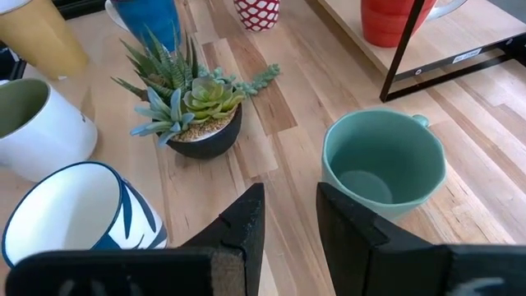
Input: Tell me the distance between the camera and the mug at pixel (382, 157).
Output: The camera is 26.0 cm from the mug at pixel (382, 157).
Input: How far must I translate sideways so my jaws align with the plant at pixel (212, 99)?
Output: 6.9 cm to the left.
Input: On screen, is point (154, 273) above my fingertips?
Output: No.
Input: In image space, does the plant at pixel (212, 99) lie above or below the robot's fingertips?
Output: The plant at pixel (212, 99) appears above the robot's fingertips in the picture.
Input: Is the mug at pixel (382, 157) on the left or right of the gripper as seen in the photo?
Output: Right, judging by the image.
